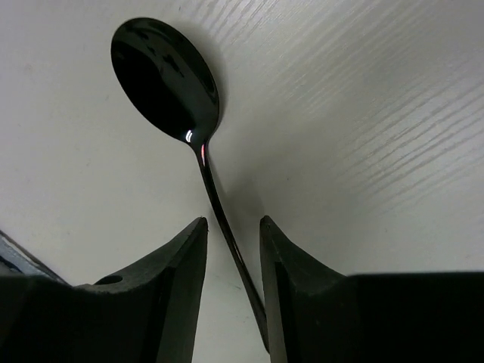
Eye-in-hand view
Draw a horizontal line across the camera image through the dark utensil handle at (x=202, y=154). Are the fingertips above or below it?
below
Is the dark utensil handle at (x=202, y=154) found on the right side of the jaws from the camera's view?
nope
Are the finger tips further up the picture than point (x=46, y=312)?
yep
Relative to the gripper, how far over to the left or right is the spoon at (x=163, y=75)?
left by 2.5 centimeters
